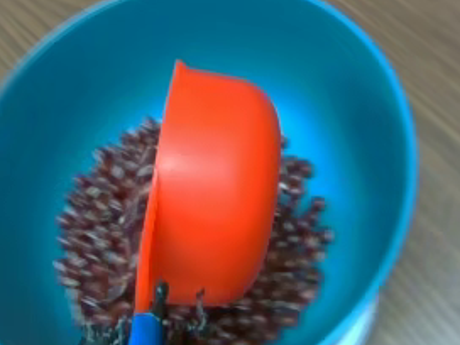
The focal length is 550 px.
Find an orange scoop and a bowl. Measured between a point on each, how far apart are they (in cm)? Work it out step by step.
Orange scoop: at (208, 217), depth ≈ 12.1 cm
Bowl: at (247, 29), depth ≈ 23.5 cm
Offset in the image plane ≈ 7.3 cm
Depth offset = 23.5 - 12.1 = 11.4 cm
Straight-line distance = √(offset in the image plane² + depth offset²) = √(7.3² + 11.4²) = 13.5 cm
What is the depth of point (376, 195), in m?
0.20
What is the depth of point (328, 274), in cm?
21.0
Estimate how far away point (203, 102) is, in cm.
12.8
